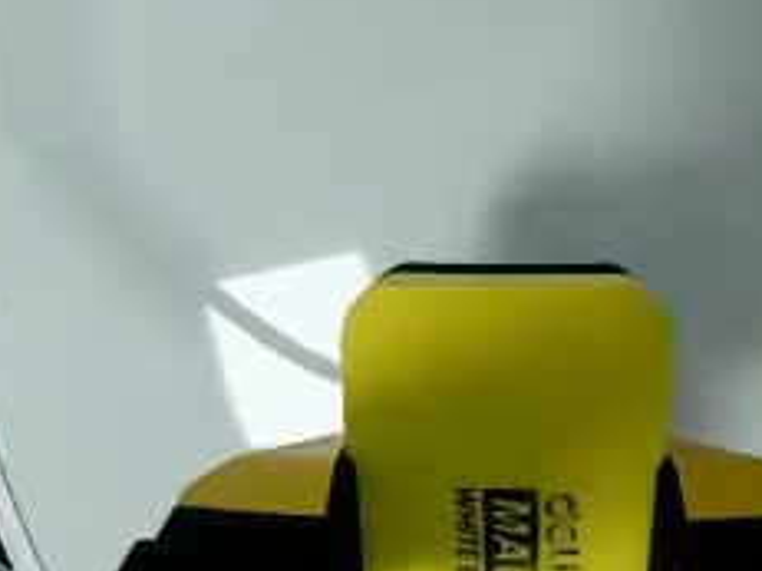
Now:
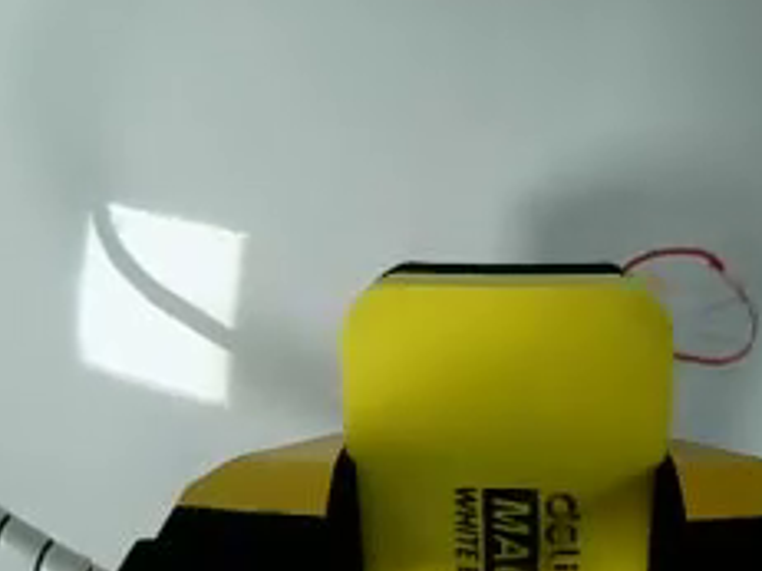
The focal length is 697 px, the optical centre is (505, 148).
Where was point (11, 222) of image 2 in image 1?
out of view
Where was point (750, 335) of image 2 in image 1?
out of view
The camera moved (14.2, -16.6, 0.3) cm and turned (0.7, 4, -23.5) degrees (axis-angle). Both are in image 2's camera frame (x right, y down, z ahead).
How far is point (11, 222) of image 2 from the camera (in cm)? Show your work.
In image 1: out of view, so can't triangulate
Estimated depth ≈ 17.1 cm
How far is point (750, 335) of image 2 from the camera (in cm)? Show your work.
In image 1: out of view, so can't triangulate
Estimated depth ≈ 17.7 cm
